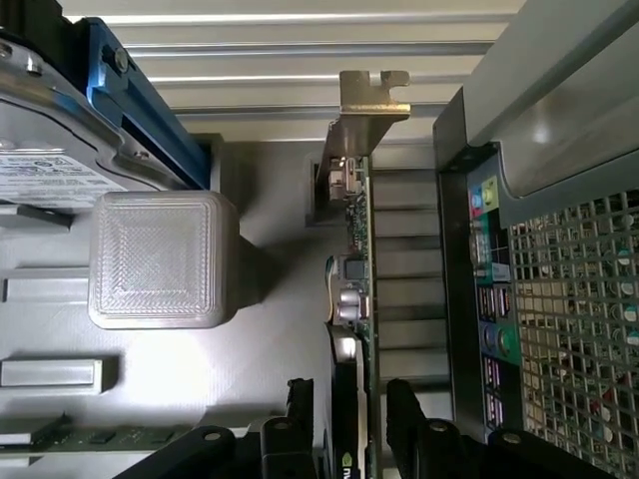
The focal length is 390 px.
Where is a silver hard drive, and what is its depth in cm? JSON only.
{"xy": [49, 169], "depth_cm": 13.6}
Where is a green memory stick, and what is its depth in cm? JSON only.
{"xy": [89, 435], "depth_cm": 19.6}
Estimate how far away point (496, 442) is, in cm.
9.1
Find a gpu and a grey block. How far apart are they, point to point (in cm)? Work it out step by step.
Gpu: pixel (366, 259), depth ≈ 14.4 cm
Grey block: pixel (161, 259), depth ≈ 7.9 cm
Gap across the image ≈ 4.9 cm
Depth gap = 14.4 - 7.9 = 6.5 cm
Total distance = sqrt(gap across the image^2 + depth gap^2) = sqrt(4.9^2 + 6.5^2) = 8.1 cm
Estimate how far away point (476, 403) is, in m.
0.20
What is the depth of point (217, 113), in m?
0.24
